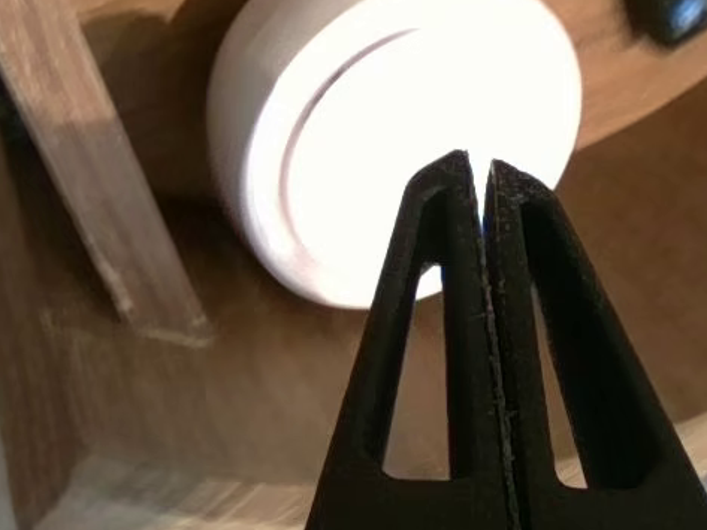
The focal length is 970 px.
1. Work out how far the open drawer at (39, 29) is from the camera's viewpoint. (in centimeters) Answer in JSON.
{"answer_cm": 14.8}
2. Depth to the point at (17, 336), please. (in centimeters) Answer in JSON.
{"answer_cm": 17.5}
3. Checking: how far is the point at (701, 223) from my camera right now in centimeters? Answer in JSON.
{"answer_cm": 26.1}
